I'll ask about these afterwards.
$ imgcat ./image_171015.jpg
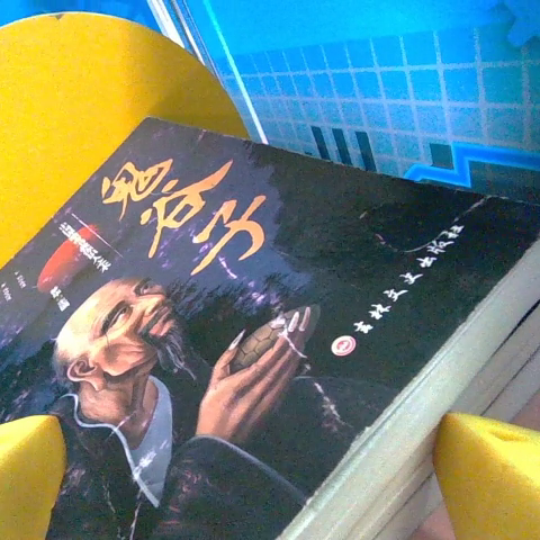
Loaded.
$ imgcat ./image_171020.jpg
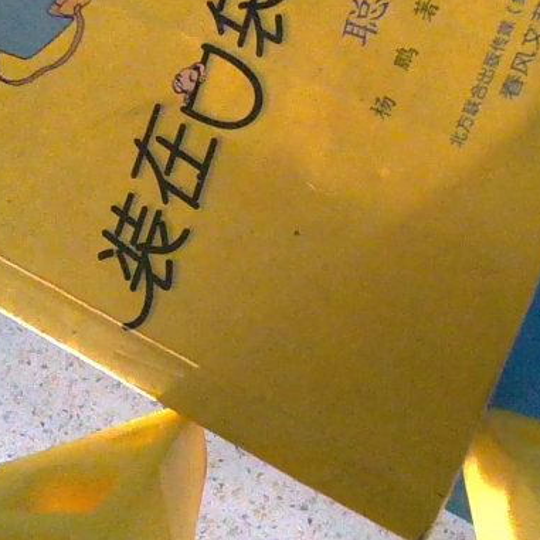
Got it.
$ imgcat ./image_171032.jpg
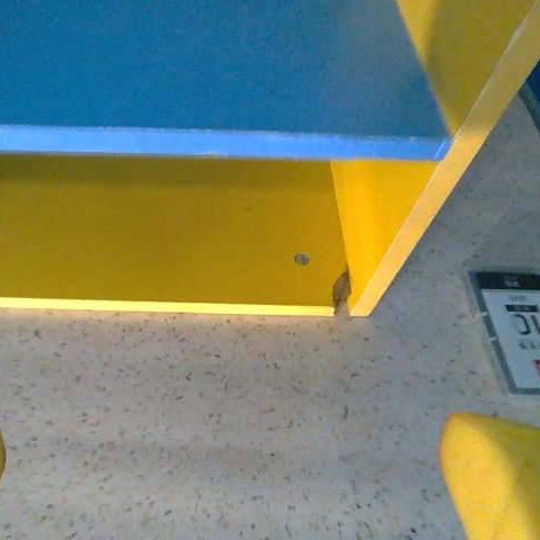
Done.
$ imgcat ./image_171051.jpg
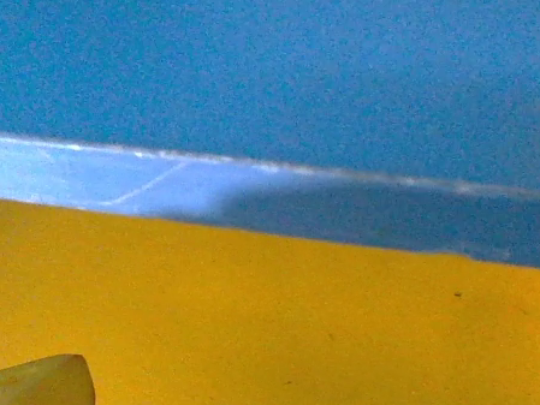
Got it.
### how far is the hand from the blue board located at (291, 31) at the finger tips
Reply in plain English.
Close to 6.5 centimetres.

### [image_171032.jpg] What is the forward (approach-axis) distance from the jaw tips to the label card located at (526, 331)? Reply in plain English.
About 15.9 centimetres, forward only.

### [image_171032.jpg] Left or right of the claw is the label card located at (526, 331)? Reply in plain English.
Right, judging by the image.

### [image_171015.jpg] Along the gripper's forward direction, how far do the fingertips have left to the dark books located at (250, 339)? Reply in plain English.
Around 3.0 centimetres to go.

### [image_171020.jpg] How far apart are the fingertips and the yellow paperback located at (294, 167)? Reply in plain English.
About 4.5 centimetres.

